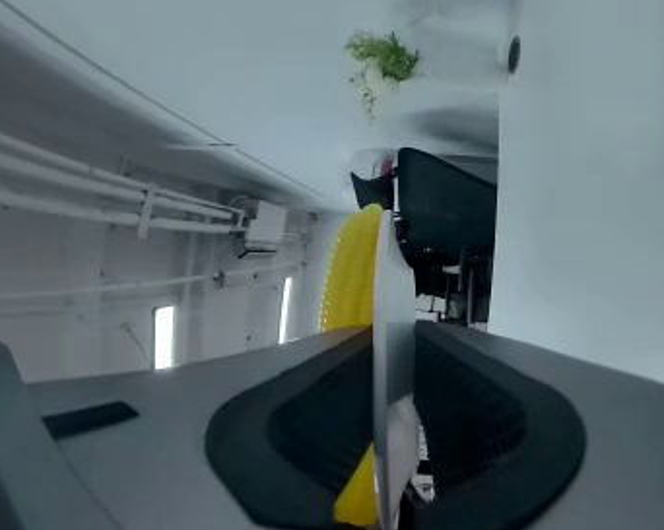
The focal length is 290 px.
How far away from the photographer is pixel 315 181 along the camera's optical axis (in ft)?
9.177

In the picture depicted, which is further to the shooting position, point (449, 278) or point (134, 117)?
point (449, 278)

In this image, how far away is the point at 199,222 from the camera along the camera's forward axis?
10.091 feet

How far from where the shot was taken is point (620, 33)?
10.9 cm

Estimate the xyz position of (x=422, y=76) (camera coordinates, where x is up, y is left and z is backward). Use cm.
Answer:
(36.0, -16.4, -46.9)

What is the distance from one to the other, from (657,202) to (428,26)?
0.618 meters

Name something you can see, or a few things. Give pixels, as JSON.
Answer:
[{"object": "plate", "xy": [393, 348]}]

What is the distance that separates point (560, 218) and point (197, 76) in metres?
1.224

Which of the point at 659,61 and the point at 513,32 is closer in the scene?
the point at 659,61

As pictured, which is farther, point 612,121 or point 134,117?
point 134,117

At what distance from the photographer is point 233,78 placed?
0.927 meters

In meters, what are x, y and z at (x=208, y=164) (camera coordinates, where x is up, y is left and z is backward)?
(0.915, 1.232, -2.755)

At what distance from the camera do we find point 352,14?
0.498 m

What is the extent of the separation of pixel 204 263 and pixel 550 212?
165.53 inches

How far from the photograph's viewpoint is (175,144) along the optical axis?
2102 millimetres

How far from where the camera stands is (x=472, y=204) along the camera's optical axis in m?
1.096

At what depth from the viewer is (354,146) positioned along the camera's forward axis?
1510 millimetres

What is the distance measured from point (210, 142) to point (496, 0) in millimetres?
1959
